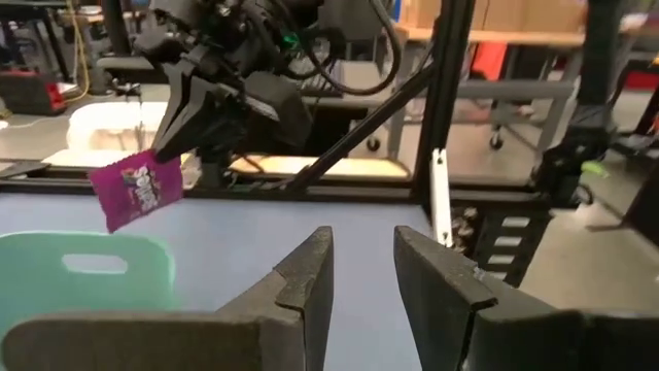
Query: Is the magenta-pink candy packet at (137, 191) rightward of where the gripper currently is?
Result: No
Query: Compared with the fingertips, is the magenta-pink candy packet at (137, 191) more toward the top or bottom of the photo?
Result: Top.
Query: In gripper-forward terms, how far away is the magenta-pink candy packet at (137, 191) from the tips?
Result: About 162 mm.
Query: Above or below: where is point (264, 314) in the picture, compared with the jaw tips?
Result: Below.
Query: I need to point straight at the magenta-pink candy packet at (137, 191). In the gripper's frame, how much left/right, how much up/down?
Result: 173 mm left, 41 mm down.
